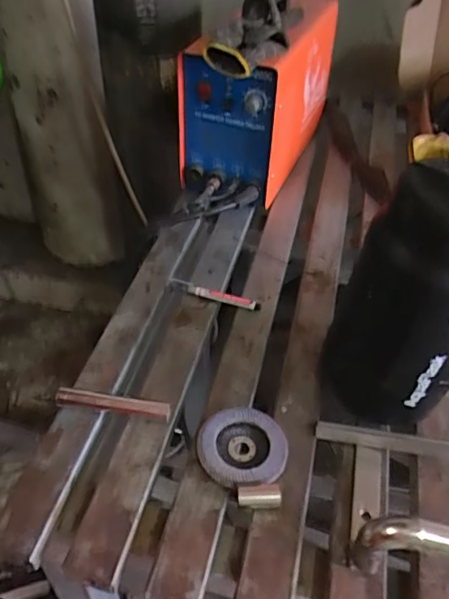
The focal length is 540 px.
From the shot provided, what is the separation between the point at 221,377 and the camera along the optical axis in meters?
0.637

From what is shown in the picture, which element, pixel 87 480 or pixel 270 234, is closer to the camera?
pixel 87 480

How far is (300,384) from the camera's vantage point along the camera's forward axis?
617mm

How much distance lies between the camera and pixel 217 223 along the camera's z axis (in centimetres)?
80.3

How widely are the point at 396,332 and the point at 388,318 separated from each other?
0.050 ft

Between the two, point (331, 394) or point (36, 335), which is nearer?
point (331, 394)

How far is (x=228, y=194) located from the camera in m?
0.814

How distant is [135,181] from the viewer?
1351 millimetres

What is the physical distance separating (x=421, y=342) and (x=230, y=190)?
0.431 m

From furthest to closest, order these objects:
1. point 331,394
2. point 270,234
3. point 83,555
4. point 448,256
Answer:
point 270,234, point 331,394, point 83,555, point 448,256

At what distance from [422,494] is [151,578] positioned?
0.272 meters

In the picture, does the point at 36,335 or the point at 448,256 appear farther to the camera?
the point at 36,335

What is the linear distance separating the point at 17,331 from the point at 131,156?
0.695 metres

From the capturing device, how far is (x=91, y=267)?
1664 mm

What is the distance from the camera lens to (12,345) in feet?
5.279

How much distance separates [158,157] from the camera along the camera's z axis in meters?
1.282

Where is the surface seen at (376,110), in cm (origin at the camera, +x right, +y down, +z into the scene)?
(31.9, -39.7, 112.6)

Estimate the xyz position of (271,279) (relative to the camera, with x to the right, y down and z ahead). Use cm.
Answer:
(6.3, -2.7, 72.5)

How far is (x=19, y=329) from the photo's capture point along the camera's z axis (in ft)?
5.342

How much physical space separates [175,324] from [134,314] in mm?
53

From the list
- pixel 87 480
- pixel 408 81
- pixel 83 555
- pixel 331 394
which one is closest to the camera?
pixel 83 555

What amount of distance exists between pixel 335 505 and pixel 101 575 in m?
0.223

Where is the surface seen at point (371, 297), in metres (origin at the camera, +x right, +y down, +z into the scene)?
(0.139, -0.002, 0.512)
